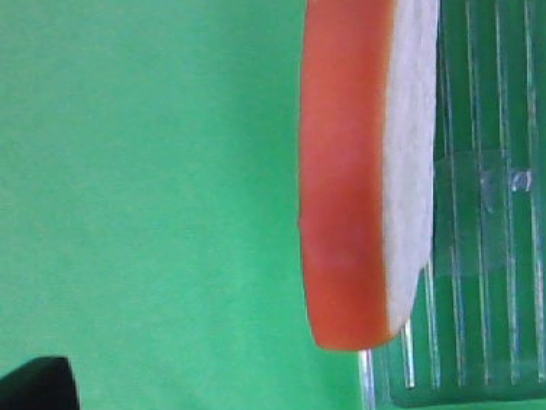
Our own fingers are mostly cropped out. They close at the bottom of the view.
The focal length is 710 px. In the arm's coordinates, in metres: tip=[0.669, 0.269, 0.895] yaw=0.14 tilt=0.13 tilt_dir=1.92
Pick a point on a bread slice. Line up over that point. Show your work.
Bread slice: pixel (372, 3)
Spot straight below the gripper: (368, 340)
Gap right in the picture ≈ -0.002 m
Gap up in the picture ≈ 0.067 m
Picture right, in the arm's axes = (cos(yaw), sin(yaw)) = (cos(0.14), sin(0.14)) = (0.990, 0.140)
Picture up, in the arm's axes = (-sin(yaw), cos(yaw)) = (-0.140, 0.990)
Move = gap right * picture right + gap up * picture up = -0.002 * (0.990, 0.140) + 0.067 * (-0.140, 0.990) = (-0.011, 0.066) m
Target = tip + move = (0.669, 0.269) + (-0.011, 0.066) = (0.658, 0.335) m
Length of the move = sqrt((-0.011)^2 + 0.066^2) = 0.067 m
Already lined up (within 0.02 m)? 0.067 >= 0.02, so no
